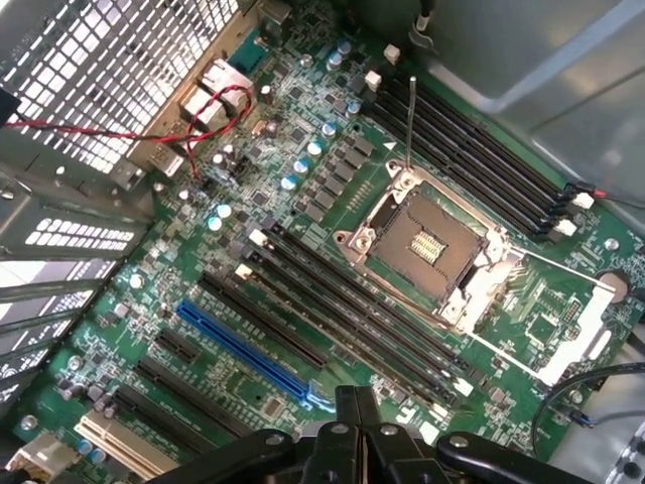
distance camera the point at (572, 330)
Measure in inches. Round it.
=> roughly 10 inches
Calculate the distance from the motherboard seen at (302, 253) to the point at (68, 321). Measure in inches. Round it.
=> roughly 5 inches
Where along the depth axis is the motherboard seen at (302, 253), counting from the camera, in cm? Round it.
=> roughly 24 centimetres
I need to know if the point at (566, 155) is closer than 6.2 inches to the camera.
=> no
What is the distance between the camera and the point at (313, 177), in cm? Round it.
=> roughly 25 centimetres
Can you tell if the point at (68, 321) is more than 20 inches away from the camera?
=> no
